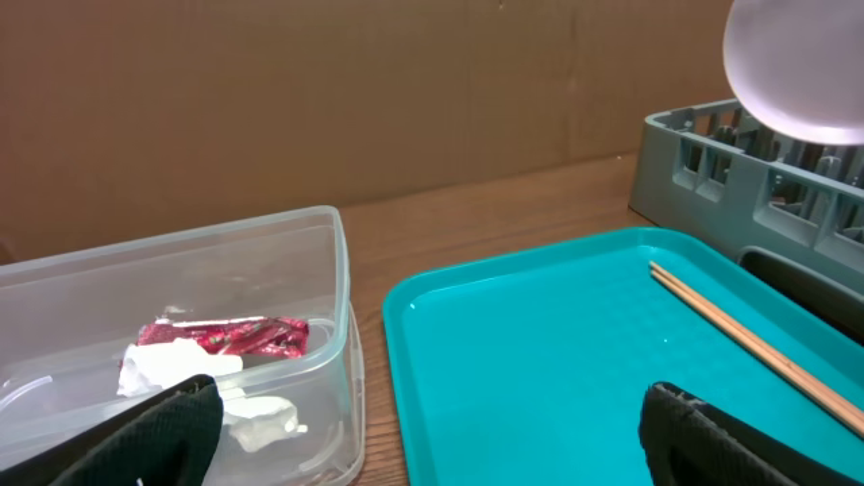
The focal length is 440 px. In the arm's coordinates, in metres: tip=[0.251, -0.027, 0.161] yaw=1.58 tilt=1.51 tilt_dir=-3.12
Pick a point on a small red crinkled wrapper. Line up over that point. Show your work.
Small red crinkled wrapper: pixel (265, 336)
Going straight down, the gripper lands: below the picture
Error right in the picture ≈ -0.141 m
Error up in the picture ≈ 0.186 m
Picture right, in the arm's axes = (cos(yaw), sin(yaw)) = (cos(1.58), sin(1.58)) = (-0.009, 1.000)
Picture up, in the arm's axes = (-sin(yaw), cos(yaw)) = (-1.000, -0.009)
Move = error right × picture right + error up × picture up = -0.141 × (-0.009, 1.000) + 0.186 × (-1.000, -0.009) = (-0.185, -0.143) m
Target = tip + move = (0.251, -0.027) + (-0.185, -0.143) = (0.066, -0.170) m
Distance to move = √((-0.185)² + (-0.143)²) = 0.234 m
Already lined up (within 0.02 m)? 0.234 ≥ 0.02, so no
